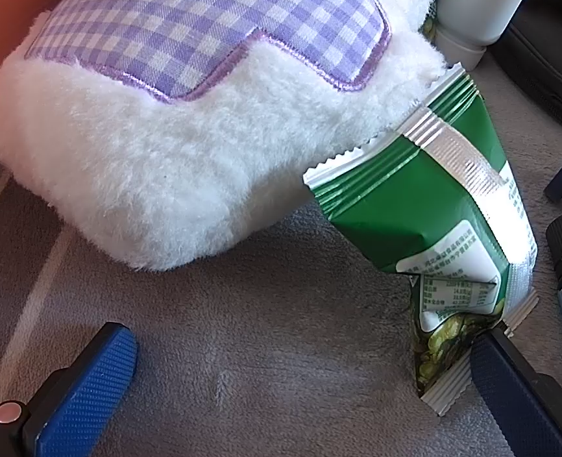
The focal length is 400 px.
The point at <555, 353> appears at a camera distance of 10.5 cm.
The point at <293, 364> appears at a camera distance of 10.8 cm.
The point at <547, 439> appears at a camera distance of 5.9 cm.
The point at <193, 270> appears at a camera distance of 12.6 cm.
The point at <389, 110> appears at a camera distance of 9.2 cm.
